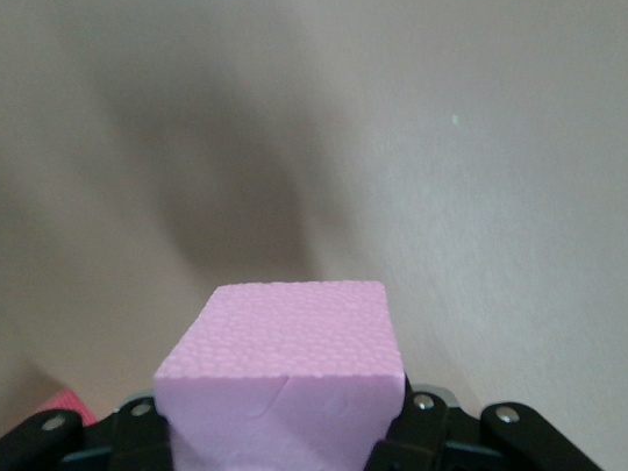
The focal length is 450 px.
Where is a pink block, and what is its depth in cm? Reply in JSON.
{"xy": [284, 378], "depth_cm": 10.0}
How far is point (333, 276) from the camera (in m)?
0.261
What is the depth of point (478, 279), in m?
0.259
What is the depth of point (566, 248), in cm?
25.6
